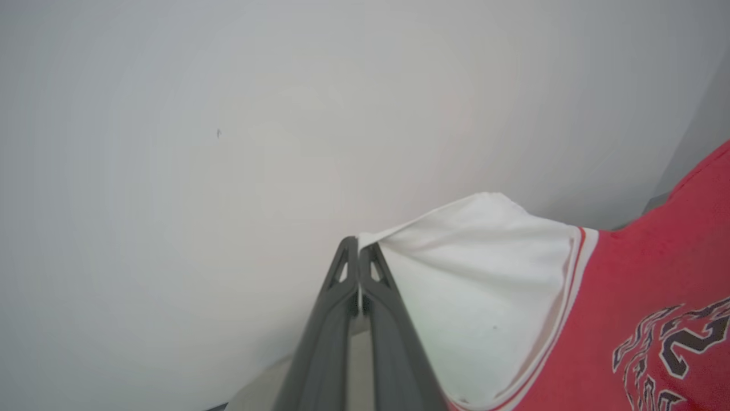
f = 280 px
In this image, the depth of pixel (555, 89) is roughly 36.4cm.
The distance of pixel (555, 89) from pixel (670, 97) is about 24.1cm.
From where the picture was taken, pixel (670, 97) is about 41.3cm away.
